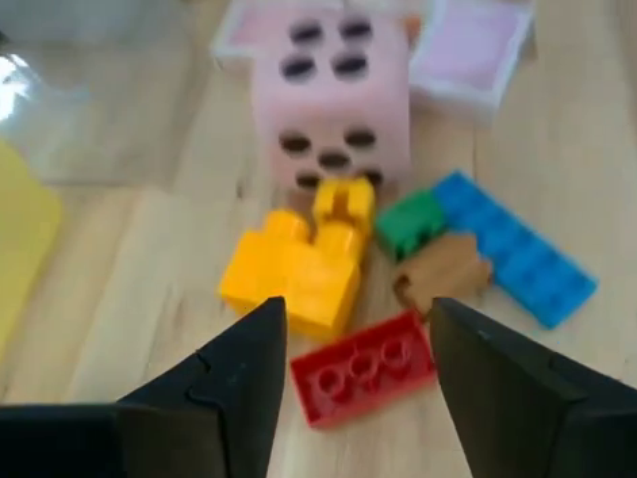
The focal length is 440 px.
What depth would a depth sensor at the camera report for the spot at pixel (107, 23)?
It's roughly 39.0 cm from the lens.
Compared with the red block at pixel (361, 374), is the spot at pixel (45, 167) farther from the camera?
Yes
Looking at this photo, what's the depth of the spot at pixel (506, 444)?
I'd estimate 7.1 cm.
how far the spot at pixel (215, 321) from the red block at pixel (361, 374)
Around 9.2 cm.
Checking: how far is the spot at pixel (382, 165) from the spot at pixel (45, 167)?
Around 26.2 cm.
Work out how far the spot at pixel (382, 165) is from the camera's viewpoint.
Maybe 23.3 cm.
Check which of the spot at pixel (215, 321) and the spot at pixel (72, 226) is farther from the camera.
the spot at pixel (72, 226)
